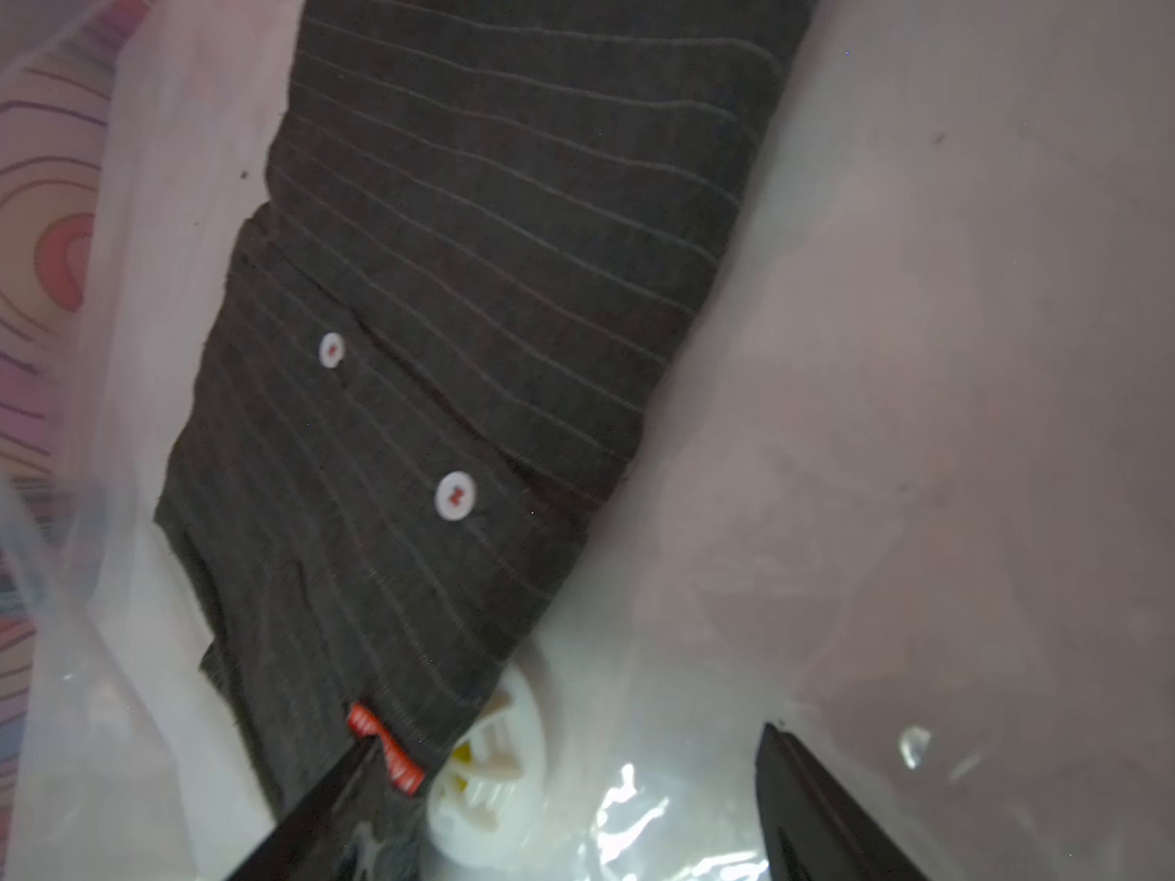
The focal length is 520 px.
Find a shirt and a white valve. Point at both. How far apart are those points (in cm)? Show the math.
Shirt: at (474, 321), depth ≈ 14.9 cm
White valve: at (484, 774), depth ≈ 14.3 cm
Difference in the image plane ≈ 11.7 cm
Depth difference = 14.9 − 14.3 = 0.6 cm
Total distance = √(difference in the image plane² + depth difference²) = √(11.7² + 0.6²) = 11.7 cm
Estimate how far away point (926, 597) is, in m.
0.098
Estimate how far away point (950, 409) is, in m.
0.100
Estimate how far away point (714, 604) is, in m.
0.120
